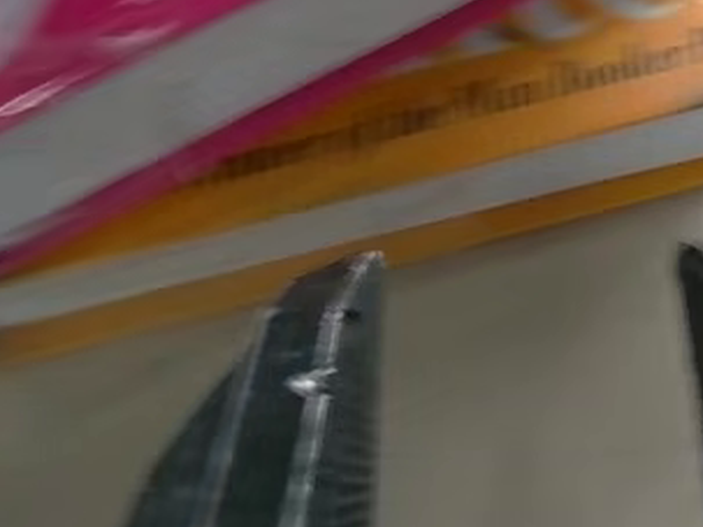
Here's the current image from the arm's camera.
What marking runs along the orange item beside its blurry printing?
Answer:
A pale grey or white stripe runs along it, below the printing.
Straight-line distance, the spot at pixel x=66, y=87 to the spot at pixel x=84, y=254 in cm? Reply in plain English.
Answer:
Straight-line distance, the spot at pixel x=66, y=87 to the spot at pixel x=84, y=254: 2.9 centimeters.
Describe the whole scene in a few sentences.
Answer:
A dark gripper finger points up from the bottom of the photo, and the tip of another dark part shows at the right edge. Above them, slanting across the top, are a pink and white item and an orange item with a pale stripe and blurry printing. The surface behind the gripper is plain and greyish-beige, and the photo is blurry.
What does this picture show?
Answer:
It is a blurry close-up of a dark gripper finger just below pink, white and orange items, against a plain greyish-beige surface.
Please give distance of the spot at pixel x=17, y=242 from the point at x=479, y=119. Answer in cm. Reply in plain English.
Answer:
Measured in 3D, the distance from the spot at pixel x=17, y=242 to the point at x=479, y=119 is 6.5 centimeters.
